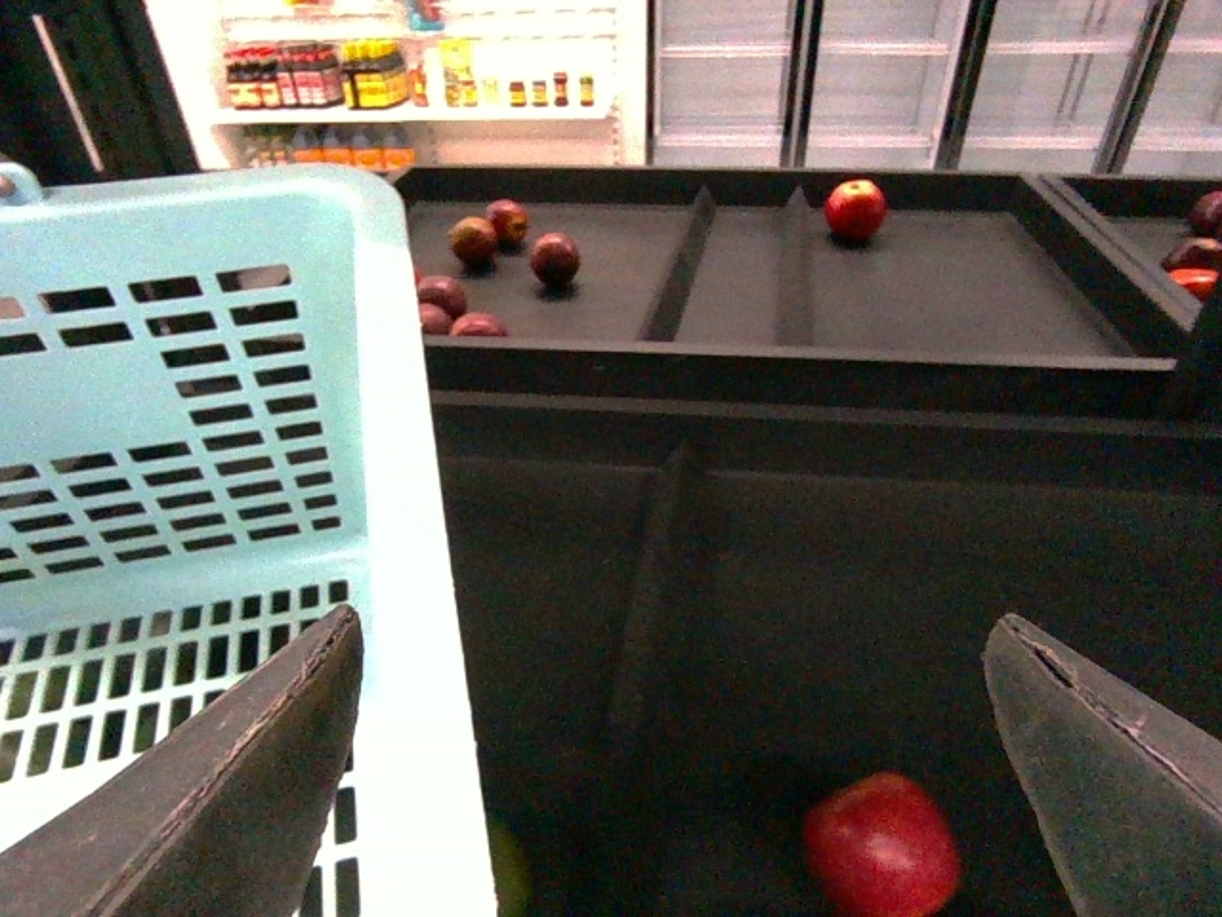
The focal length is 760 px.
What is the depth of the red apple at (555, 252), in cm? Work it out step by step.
Physical size ≈ 7.5 cm
Edges: (555, 234), (555, 287)
Size in the image = 287 - 234 = 53 px
Depth = focal length · physical size / size in the image = 760 · 7.5 / 53 = 107.5 cm
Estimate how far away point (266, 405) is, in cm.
31.1
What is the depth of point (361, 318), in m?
0.216
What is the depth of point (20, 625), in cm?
35.3
